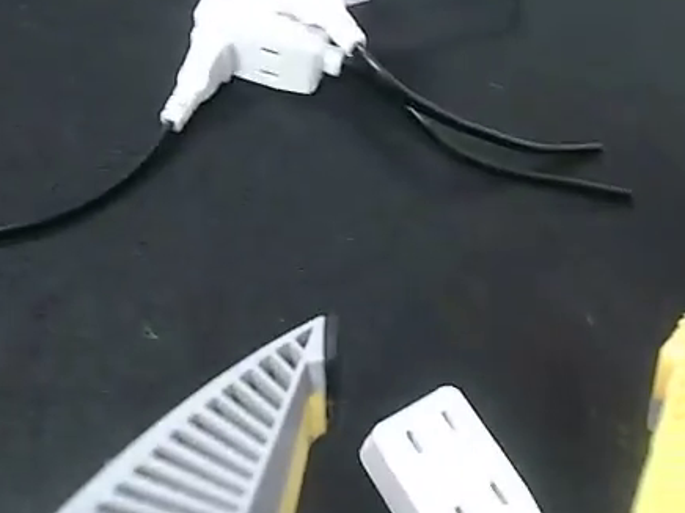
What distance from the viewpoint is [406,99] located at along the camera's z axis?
277 mm

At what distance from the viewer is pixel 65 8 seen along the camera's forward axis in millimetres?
290

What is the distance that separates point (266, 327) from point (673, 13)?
29.1cm

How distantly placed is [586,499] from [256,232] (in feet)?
0.437

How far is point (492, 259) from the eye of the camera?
25.6 cm

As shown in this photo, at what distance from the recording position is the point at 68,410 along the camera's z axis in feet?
0.663

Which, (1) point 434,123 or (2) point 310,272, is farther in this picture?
(1) point 434,123

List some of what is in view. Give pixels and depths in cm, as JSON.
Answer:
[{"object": "counter", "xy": [73, 65], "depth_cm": 27.3}, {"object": "outlet socket", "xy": [456, 488], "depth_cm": 18.4}]

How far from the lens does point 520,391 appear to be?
0.229 metres

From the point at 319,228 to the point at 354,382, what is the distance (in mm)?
58

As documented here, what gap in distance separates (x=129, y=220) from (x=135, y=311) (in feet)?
0.114

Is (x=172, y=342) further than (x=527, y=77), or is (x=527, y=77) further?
(x=527, y=77)

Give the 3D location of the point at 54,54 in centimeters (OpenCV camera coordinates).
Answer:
(-11.0, -7.8, 27.4)

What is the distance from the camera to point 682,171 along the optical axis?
30.1cm

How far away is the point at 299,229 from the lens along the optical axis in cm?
24.9

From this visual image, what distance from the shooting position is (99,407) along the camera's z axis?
204 millimetres

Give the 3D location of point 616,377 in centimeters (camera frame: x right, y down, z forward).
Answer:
(9.2, 4.0, 23.8)

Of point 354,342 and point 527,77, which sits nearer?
point 354,342
